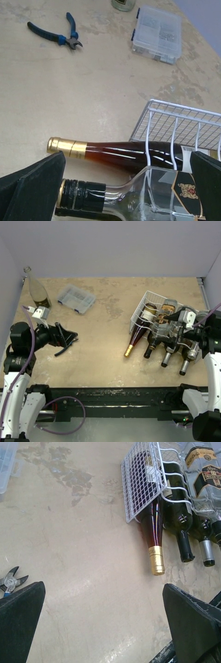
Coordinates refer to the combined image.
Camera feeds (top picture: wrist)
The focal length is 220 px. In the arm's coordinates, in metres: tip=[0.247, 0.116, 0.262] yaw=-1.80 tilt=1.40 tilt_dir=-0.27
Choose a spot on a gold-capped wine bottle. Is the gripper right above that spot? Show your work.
Gold-capped wine bottle: at (125, 153)
Going straight down, the gripper lands at: (104, 196)
Offset right in the image ≈ 0.044 m
Offset up in the image ≈ 0.093 m
Image right, in the arm's axes = (cos(yaw), sin(yaw)) = (cos(-1.80), sin(-1.80)) = (-0.227, -0.974)
Image up, in the arm's axes = (-sin(yaw), cos(yaw)) = (0.974, -0.227)
Move = offset right × image right + offset up × image up = 0.044 × (-0.227, -0.974) + 0.093 × (0.974, -0.227) = (0.081, -0.064) m
Target = tip + move = (0.247, 0.116) + (0.081, -0.064) = (0.328, 0.052) m
Distance to move = √(0.081² + (-0.064)²) = 0.103 m
Lined up (within 0.02 m)? 0.103 ≥ 0.02, so no
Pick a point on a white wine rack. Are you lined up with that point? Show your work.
White wine rack: at (195, 125)
Going straight down, the gripper lands at: (104, 196)
Offset right in the image ≈ 0.155 m
Offset up in the image ≈ 0.134 m
Image right, in the arm's axes = (cos(yaw), sin(yaw)) = (cos(-1.80), sin(-1.80)) = (-0.227, -0.974)
Image up, in the arm's axes = (-sin(yaw), cos(yaw)) = (0.974, -0.227)
Move = offset right × image right + offset up × image up = 0.155 × (-0.227, -0.974) + 0.134 × (0.974, -0.227) = (0.095, -0.181) m
Target = tip + move = (0.247, 0.116) + (0.095, -0.181) = (0.342, -0.065) m
Distance to move = √(0.095² + (-0.181)²) = 0.204 m
Lined up (within 0.02 m)? 0.204 ≥ 0.02, so no
